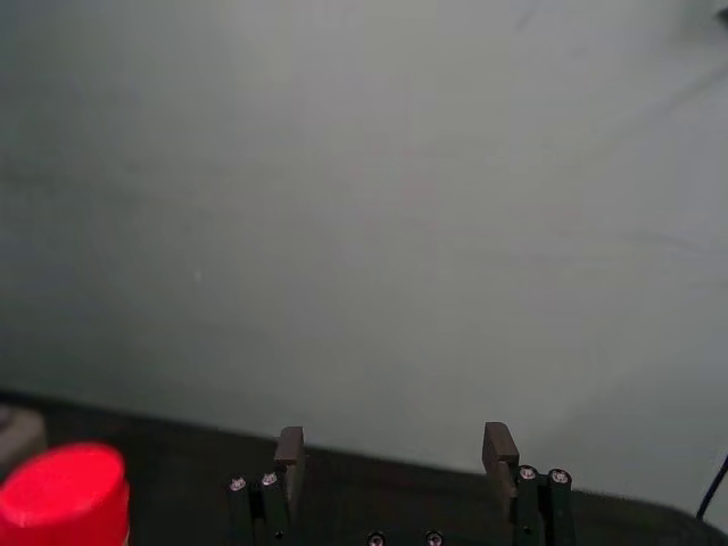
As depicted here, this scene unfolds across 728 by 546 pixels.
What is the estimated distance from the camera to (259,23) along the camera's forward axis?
0.583 metres

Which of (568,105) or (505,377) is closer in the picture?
(568,105)

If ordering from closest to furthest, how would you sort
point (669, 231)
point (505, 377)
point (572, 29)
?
point (572, 29)
point (669, 231)
point (505, 377)

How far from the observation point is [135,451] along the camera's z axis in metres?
0.375

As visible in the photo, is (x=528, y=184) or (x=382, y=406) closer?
(x=528, y=184)

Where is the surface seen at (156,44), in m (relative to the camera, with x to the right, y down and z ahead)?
(-0.281, -0.312, 0.604)

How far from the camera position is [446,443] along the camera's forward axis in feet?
2.399

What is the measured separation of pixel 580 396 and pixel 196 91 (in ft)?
2.346

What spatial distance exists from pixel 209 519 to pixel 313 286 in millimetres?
392

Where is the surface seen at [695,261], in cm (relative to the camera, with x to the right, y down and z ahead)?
(44.8, -1.8, 59.8)

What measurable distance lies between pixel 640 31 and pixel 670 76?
66 millimetres

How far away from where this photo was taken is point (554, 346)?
2.160 feet

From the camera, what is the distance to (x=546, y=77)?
22.05 inches

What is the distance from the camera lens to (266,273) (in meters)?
0.681

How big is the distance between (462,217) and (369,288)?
0.555 feet

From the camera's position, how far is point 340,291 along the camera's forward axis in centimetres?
67.6

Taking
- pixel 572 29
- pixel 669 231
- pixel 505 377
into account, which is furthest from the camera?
pixel 505 377

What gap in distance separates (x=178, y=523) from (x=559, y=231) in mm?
550

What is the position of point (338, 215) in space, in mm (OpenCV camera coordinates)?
(-36, -84, 643)

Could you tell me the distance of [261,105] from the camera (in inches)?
24.08

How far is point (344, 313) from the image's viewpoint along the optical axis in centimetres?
68.5

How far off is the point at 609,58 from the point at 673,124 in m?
0.117

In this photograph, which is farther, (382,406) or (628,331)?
(382,406)
